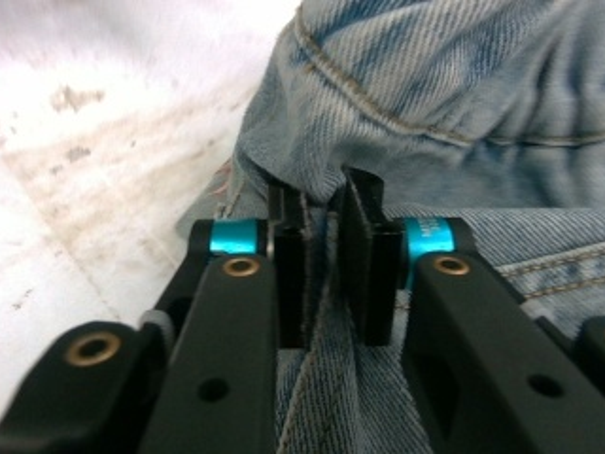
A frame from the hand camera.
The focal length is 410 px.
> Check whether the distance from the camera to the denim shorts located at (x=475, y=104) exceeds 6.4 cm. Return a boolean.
True
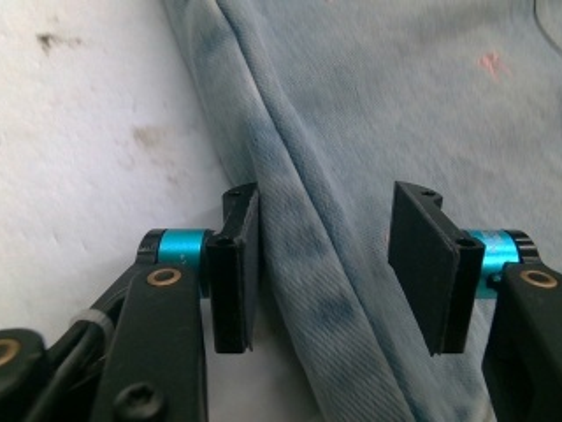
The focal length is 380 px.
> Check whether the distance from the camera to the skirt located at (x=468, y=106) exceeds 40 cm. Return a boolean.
False
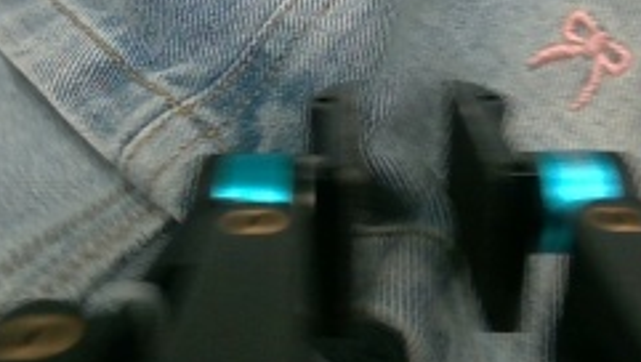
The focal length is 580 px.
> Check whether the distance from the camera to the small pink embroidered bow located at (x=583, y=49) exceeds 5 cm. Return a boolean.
True
